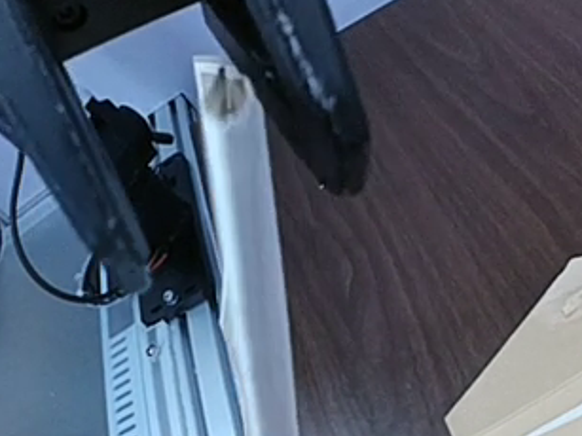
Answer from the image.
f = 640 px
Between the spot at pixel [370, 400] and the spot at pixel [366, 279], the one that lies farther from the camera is the spot at pixel [366, 279].
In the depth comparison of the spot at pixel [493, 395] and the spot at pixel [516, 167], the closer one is the spot at pixel [493, 395].
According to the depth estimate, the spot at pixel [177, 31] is 679mm from the camera.
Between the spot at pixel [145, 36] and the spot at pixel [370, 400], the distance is 472mm.
